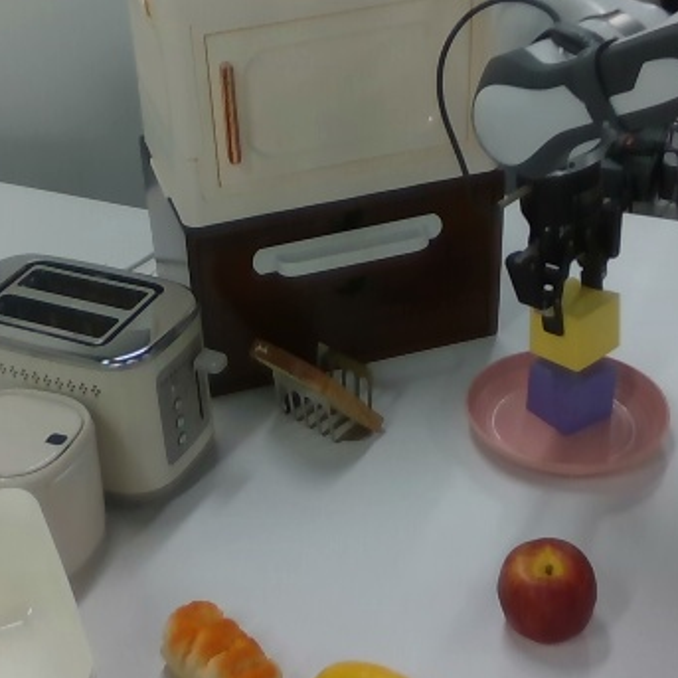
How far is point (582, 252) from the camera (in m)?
1.155
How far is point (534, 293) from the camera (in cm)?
112.8
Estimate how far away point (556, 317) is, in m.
1.164
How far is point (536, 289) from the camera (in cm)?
112.8
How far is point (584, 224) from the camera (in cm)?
114.1
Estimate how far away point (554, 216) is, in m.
1.101
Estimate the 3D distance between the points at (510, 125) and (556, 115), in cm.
4.2
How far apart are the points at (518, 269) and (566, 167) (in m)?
0.109
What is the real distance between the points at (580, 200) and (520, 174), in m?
0.059
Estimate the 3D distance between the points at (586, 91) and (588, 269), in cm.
36.0
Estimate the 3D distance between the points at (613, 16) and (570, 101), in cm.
12.5
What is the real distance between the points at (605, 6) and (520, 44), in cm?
7.9
